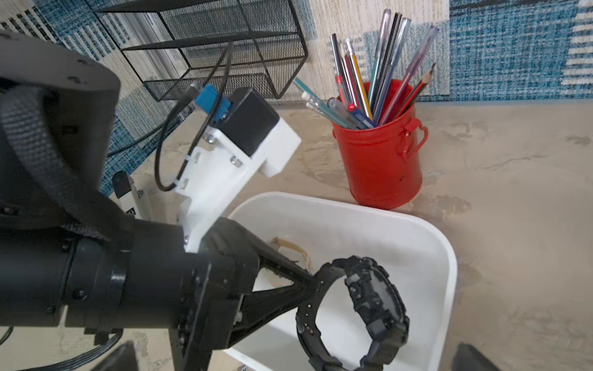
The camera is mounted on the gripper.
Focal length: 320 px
Prompt: Is point (207, 138) nearer to the point the photo was taken from than point (512, 315)? True or false?
Response: True.

Prompt: Is point (168, 22) nearer to the point the photo was taken from than point (265, 257)? True or false?
Response: False.

Prompt: Is point (493, 197) nearer to the point the photo was taken from than point (541, 345)? True or false?
Response: False.

Prompt: Under 80 cm from the camera, point (358, 224)? True or false?
Response: True.

Prompt: How far is it from point (541, 345) over to point (358, 224)? Answer in a sentence.
Response: Point (358, 224) lies at a distance from point (541, 345) of about 17.7 cm.

